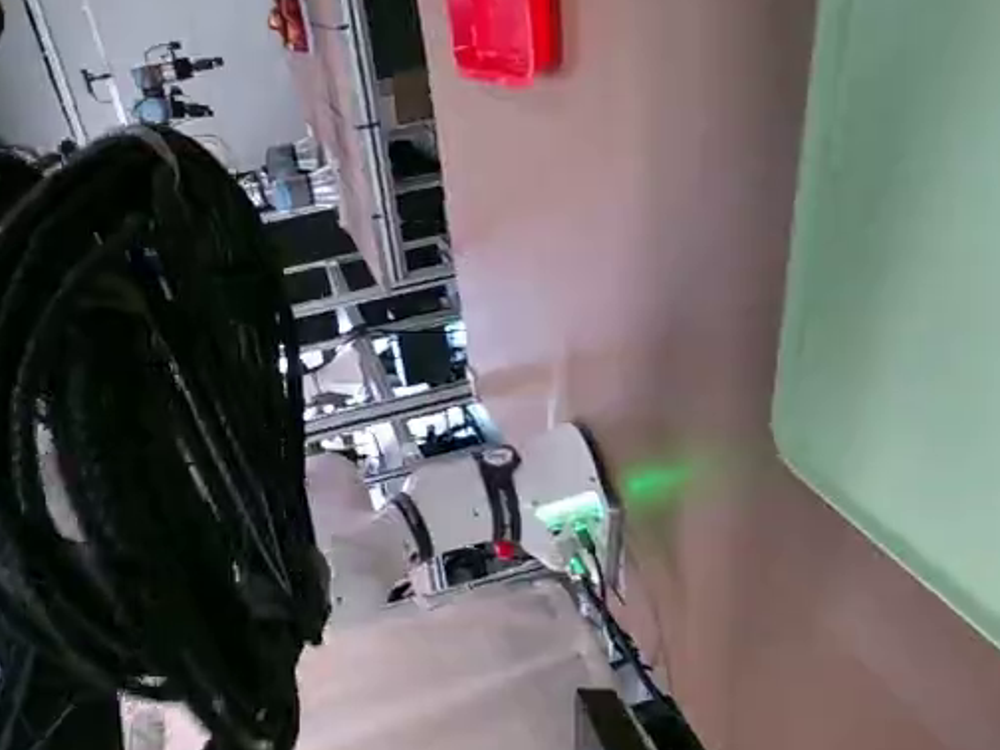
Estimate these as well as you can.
* **the pale mint-green rectangular tray at <903, 362> approach depth from the fingertips:** 281 millimeters.
* **lateral correction for the pale mint-green rectangular tray at <903, 362>:** 291 millimeters right.
* **Aim at the pale mint-green rectangular tray at <903, 362> image vertical direction:** Up.
